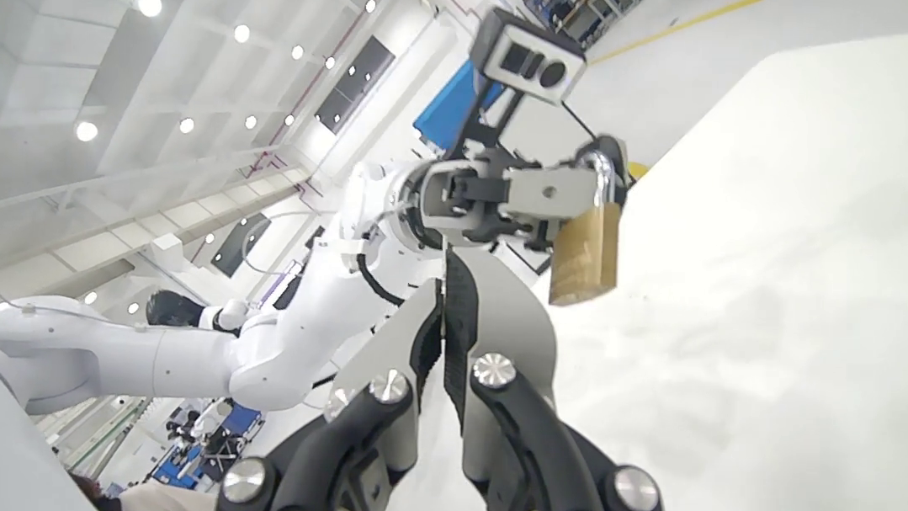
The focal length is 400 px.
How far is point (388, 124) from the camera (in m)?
6.065
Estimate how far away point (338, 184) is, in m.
6.209
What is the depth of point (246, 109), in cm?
515.0
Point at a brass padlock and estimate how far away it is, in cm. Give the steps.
Location: (586, 245)
Opposite edges: (582, 301), (587, 211)
Span in the image = sqrt((587 - 582)^2 + (301 - 211)^2) = 90 px
Actual span: about 3.8 cm
Distance from the camera = focal length * actual span / span in the image = 400 * 3.8 / 90 = 16.9 cm
